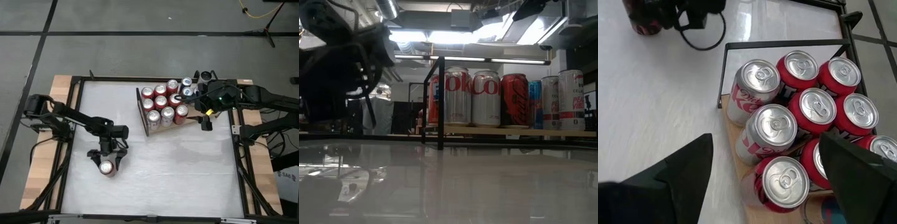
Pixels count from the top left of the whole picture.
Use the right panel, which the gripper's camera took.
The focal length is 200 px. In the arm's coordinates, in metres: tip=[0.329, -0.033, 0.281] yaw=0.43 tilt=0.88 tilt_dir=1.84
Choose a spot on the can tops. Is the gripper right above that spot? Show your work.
Can tops: at (817, 106)
Where the gripper would land: (722, 200)
Gap right in the picture ≈ 0.106 m
Gap up in the picture ≈ 0.102 m
Picture right, in the arm's axes = (cos(yaw), sin(yaw)) = (cos(0.43), sin(0.43)) = (0.909, 0.417)
Picture up, in the arm's axes = (-sin(yaw), cos(yaw)) = (-0.417, 0.909)
Move = gap right · picture right + gap up · picture up = 0.106 · (0.909, 0.417) + 0.102 · (-0.417, 0.909) = (0.054, 0.137) m
Goal = tip + move = (0.329, -0.033) + (0.054, 0.137) = (0.383, 0.104) m
Length of the move = √(0.054² + 0.137²) = 0.147 m
Lined up (within 0.02 m)? 0.147 ≥ 0.02, so no
